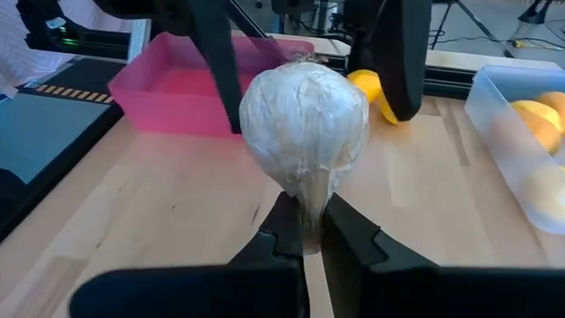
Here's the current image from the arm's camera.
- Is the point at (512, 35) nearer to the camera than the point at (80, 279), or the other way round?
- It looks like the point at (80, 279) is nearer.
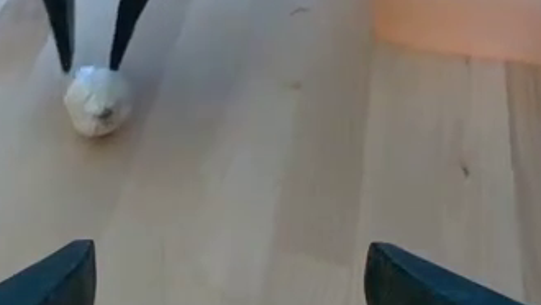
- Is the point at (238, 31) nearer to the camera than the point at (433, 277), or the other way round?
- It looks like the point at (433, 277) is nearer.
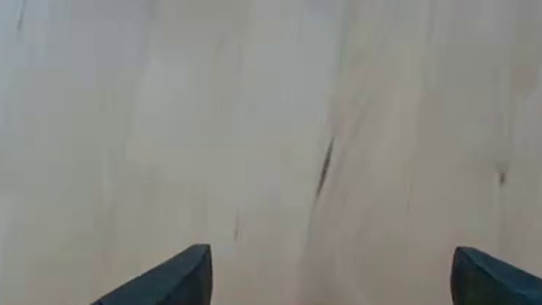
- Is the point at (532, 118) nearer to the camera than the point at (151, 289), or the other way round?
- It looks like the point at (151, 289) is nearer.
